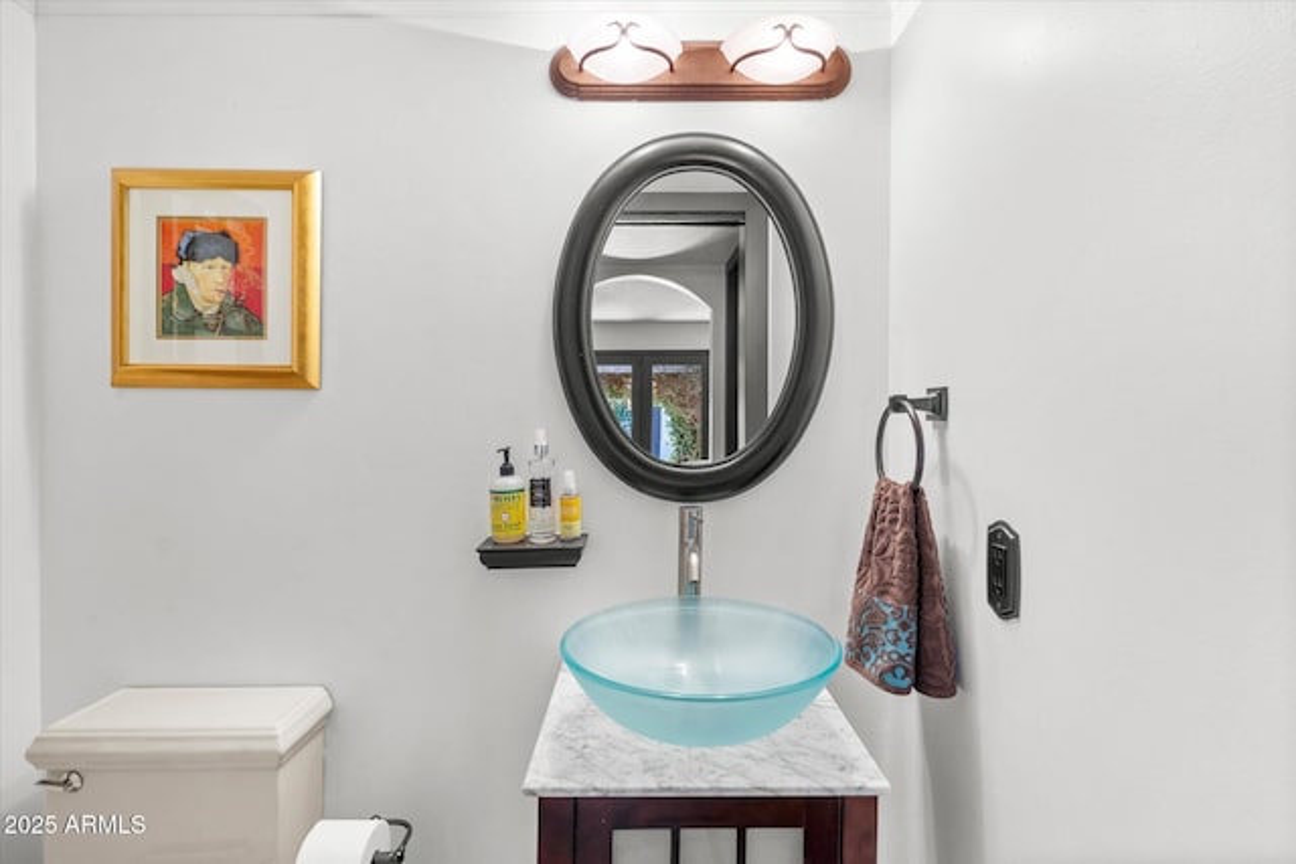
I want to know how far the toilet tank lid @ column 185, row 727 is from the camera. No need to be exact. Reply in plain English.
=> The toilet tank lid @ column 185, row 727 is at a depth of 1.26 meters.
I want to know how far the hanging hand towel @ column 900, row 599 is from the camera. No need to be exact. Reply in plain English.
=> The hanging hand towel @ column 900, row 599 is at a depth of 1.12 meters.
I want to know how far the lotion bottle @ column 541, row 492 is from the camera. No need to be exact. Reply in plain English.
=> The lotion bottle @ column 541, row 492 is at a depth of 1.39 meters.
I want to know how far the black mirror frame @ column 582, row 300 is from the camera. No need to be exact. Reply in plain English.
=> The black mirror frame @ column 582, row 300 is at a depth of 1.41 meters.
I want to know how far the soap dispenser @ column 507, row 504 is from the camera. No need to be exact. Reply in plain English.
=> The soap dispenser @ column 507, row 504 is at a depth of 1.36 meters.
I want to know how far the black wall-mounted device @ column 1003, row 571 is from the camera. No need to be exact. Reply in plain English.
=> The black wall-mounted device @ column 1003, row 571 is at a depth of 1.01 meters.
